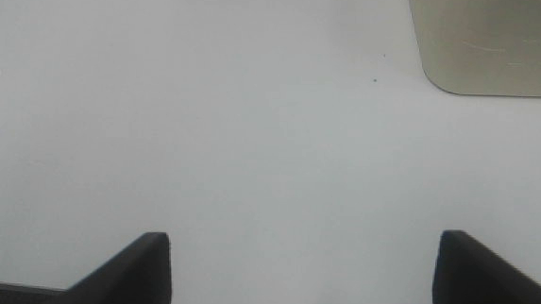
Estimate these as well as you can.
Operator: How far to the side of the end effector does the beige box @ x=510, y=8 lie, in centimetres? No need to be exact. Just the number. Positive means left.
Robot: -15
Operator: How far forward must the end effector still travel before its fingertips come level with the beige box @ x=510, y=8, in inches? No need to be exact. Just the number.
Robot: 10
